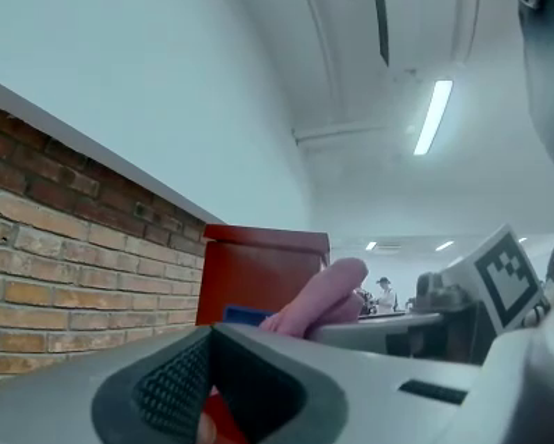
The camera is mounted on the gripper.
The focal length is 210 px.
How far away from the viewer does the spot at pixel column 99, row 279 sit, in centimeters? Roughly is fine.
Maybe 41 centimeters.
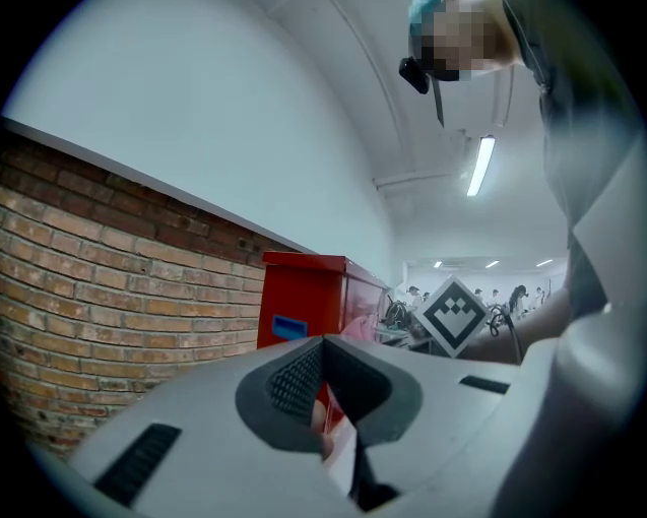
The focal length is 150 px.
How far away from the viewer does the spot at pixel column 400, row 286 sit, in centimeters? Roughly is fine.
Maybe 348 centimeters.
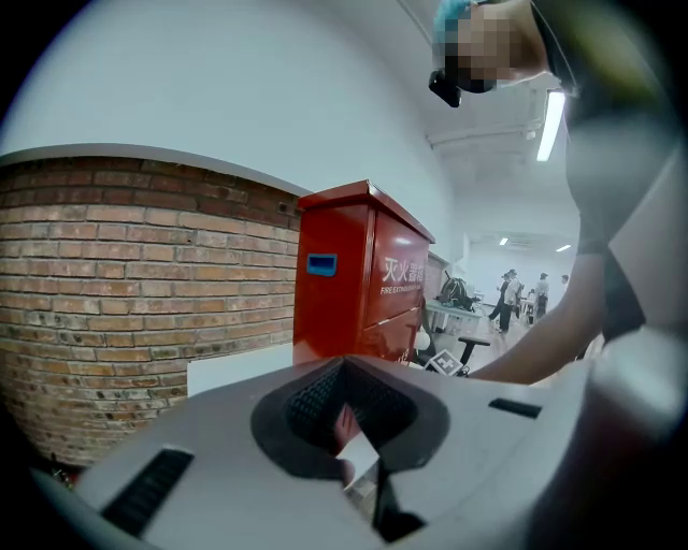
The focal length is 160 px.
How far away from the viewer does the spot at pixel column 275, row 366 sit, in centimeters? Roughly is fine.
Maybe 57 centimeters.
